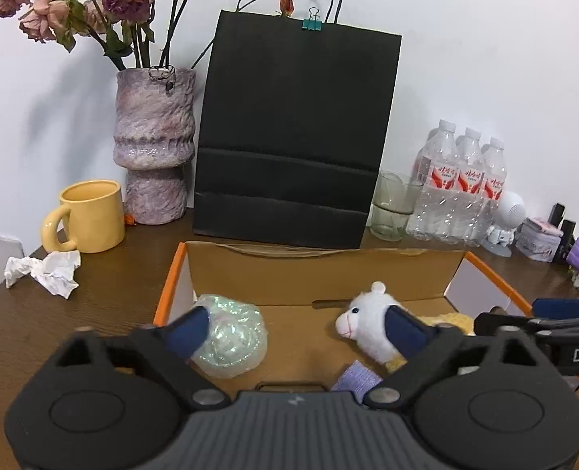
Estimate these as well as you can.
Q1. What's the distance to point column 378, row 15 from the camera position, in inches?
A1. 16in

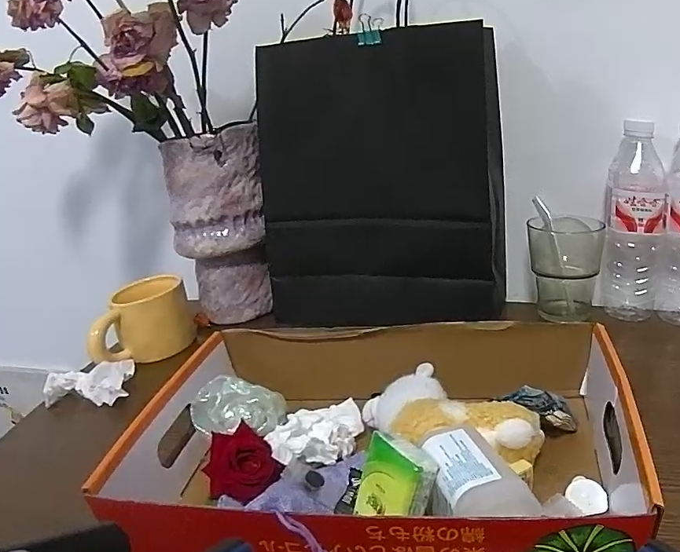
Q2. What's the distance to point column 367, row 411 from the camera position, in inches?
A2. 17in

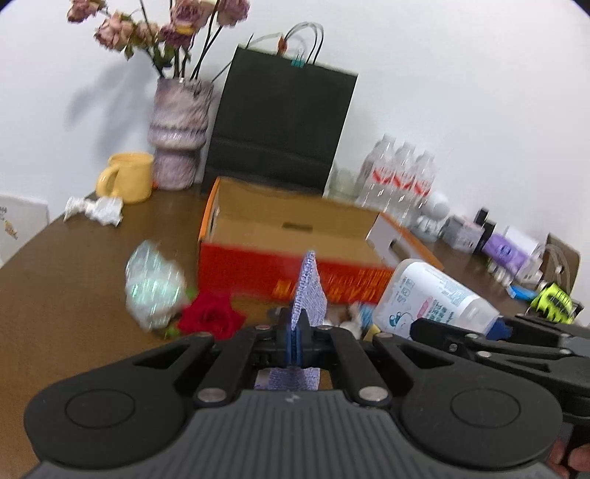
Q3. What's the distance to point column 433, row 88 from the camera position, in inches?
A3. 23in

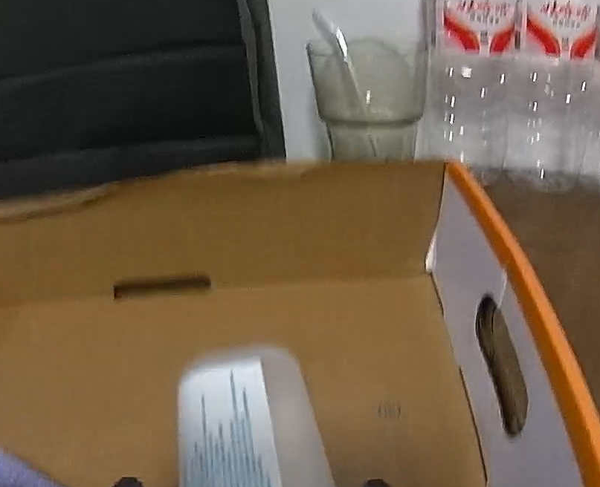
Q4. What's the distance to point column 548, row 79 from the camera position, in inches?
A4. 14in

